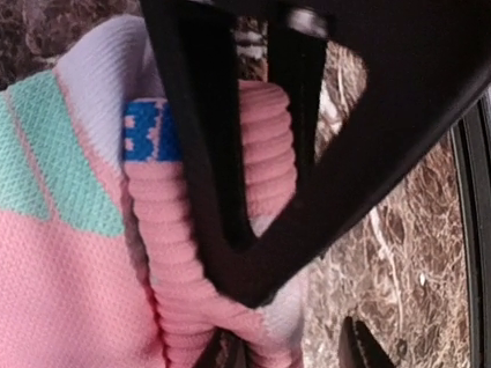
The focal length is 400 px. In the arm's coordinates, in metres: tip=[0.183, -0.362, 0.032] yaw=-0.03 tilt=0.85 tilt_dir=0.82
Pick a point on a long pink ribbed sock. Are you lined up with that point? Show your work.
Long pink ribbed sock: pixel (191, 306)
Going straight down, the gripper lands at: (292, 339)
Error right in the image: about -0.026 m
Error up in the image: about 0.013 m
Image right, in the arm's axes = (cos(yaw), sin(yaw)) = (cos(-0.03), sin(-0.03)) = (1.000, -0.030)
Image up, in the arm's axes = (-sin(yaw), cos(yaw)) = (0.030, 1.000)
Move = error right * image right + error up * image up = -0.026 * (1.000, -0.030) + 0.013 * (0.030, 1.000) = (-0.026, 0.014) m
New position = tip + move = (0.183, -0.362) + (-0.026, 0.014) = (0.157, -0.348) m
Length of the move = sqrt((-0.026)^2 + 0.014^2) = 0.030 m
Lined up (within 0.02 m)? 0.030 >= 0.02, so no
